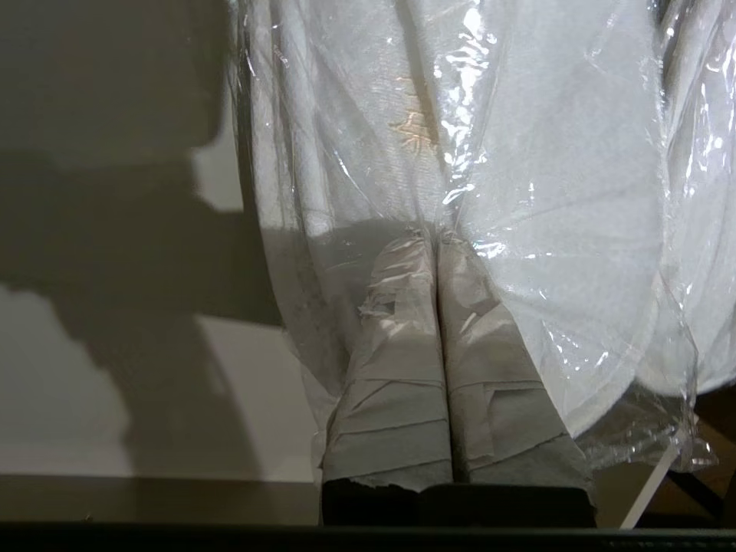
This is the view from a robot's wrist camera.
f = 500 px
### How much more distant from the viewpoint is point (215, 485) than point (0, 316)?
109mm.

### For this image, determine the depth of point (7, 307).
315mm.

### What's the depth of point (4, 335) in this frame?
324mm.

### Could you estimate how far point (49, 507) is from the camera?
392mm.

